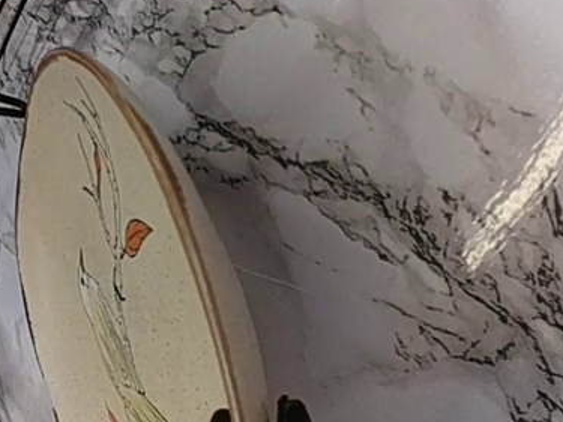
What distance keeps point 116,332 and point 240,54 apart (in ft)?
0.36

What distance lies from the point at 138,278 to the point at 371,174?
0.08m

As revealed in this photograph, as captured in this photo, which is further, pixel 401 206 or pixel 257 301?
pixel 257 301

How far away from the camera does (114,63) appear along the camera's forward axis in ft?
0.74

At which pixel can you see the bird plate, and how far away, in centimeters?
(122,322), 15.7 centimeters

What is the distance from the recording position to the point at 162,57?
208 millimetres

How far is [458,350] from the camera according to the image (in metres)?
0.14

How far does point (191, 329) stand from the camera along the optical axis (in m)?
0.12

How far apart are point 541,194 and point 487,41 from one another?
4.8 cm

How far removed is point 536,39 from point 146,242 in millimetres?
124

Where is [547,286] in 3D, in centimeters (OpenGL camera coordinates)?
(7.4, -2.2, -13.1)

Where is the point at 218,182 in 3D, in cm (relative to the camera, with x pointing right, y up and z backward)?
(-2.3, 1.1, -19.1)

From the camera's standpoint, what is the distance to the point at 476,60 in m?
0.14

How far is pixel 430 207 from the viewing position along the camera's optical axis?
0.15m

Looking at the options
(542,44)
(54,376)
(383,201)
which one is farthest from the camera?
(54,376)

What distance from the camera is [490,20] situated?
0.14 m

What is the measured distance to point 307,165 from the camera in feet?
0.56
